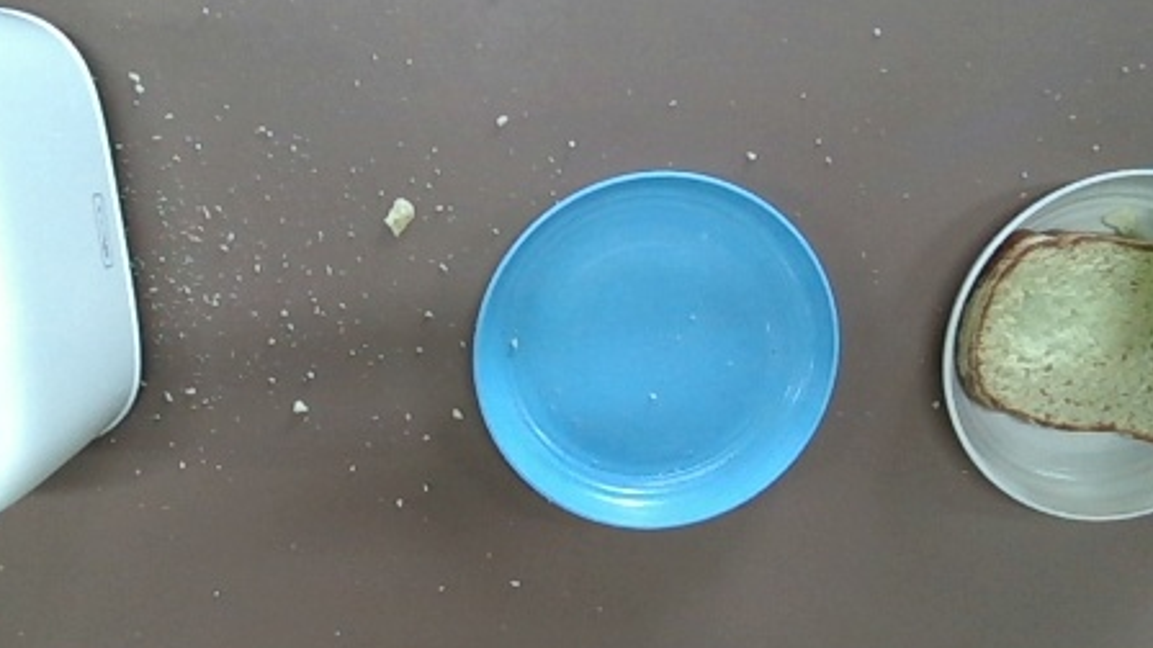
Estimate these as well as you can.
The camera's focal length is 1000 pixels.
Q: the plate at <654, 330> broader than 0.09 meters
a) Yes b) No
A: a
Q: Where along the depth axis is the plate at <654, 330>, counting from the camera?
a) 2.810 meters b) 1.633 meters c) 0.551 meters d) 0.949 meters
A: c
